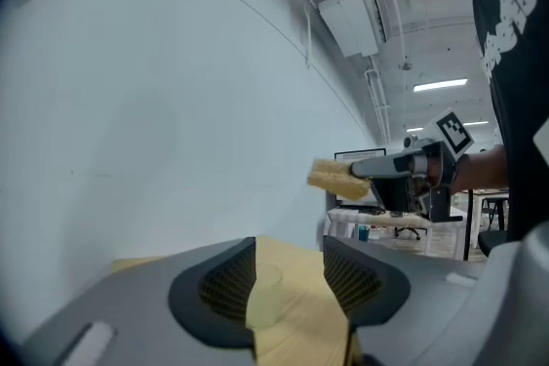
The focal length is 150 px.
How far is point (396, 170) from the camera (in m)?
0.167
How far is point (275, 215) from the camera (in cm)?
77.7
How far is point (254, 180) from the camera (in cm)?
69.2
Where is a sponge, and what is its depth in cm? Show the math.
Location: (333, 177)
Endpoints: (312, 168), (368, 190)
Span in the image = √((368 - 312)² + (190 - 168)²) = 60 px
Real span ≈ 8.4 cm
Depth = focal length × real span / span in the image = 150 × 8.4 / 60 = 21.0 cm
